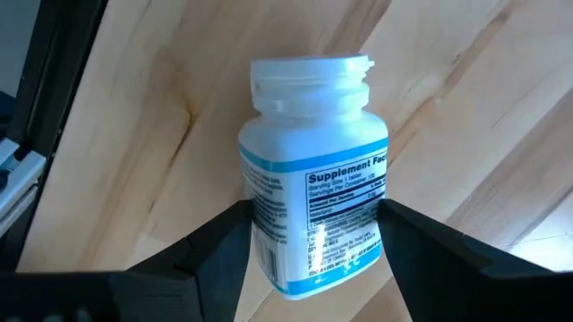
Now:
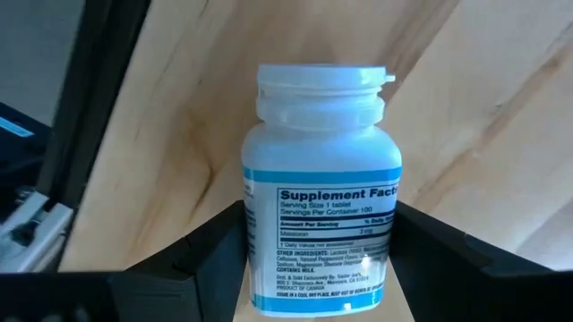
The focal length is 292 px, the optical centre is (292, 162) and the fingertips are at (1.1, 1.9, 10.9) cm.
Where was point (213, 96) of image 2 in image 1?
[194, 41]
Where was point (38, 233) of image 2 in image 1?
[9, 180]
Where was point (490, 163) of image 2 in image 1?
[451, 108]
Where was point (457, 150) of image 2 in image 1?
[422, 96]
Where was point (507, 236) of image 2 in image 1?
[466, 178]
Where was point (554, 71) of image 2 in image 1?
[503, 23]
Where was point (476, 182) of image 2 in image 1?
[438, 127]
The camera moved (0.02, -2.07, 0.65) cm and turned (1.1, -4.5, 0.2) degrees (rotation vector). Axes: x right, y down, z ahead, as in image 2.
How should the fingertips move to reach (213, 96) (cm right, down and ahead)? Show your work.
In image 1: (194, 41)
Lens distortion: small
Without the rotation = (194, 41) rotated by (-1.1, 4.5, -0.2) degrees = (219, 50)
Shift in y = 50 − 96 = -46 px
Pixels from centre = 50 − 162 = -112 px
Depth = (focal length × move down − pixels from centre × move ahead) / shift = (292 × (-2.07) − (-112) × 0.65) / (-46) = (-604.44 − (-72.8)) / (-46) = -531.64 / (-46) = 11.6 cm
Right of the camera = (x − centre x) × depth / focal length = (213 − 292) × 11.6 / 292 = -3.1 cm
Down from the camera = (y − centre y) × depth / focal length = (96 − 162) × 11.6 / 292 = -2.6 cm
From the fingertips = (right, down, depth) − fingertips = (-3.1, -2.6, 11.6) − (1.1, 1.9, 10.9) = (-4.2, -4.5, 0.7) cm
Would the fingertips close on that exact spot? no
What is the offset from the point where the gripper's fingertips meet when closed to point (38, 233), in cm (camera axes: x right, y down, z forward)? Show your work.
In image 1: (9, 180)
Lens distortion: small
Without the rotation = (9, 180) rotated by (-1.1, 4.5, -0.2) degrees = (50, 185)
Shift in y = 185 − 233 = -48 px
Pixels from centre = 185 − 162 = 23 px
Depth = (focal length × move down − pixels from centre × move ahead) / shift = (292 × (-2.07) − 23 × 0.65) / (-48) = (-604.44 − 14.95) / (-48) = -619.39 / (-48) = 12.9 cm
Right of the camera ≈ -11.4 cm
Down from the camera ≈ 3.2 cm
From the fingertips = (right, down, depth) − fingertips = (-11.4, 3.2, 12.9) − (1.1, 1.9, 10.9) = (-12.5, 1.3, 2.0) cm
Would the fingertips close on that exact spot? no
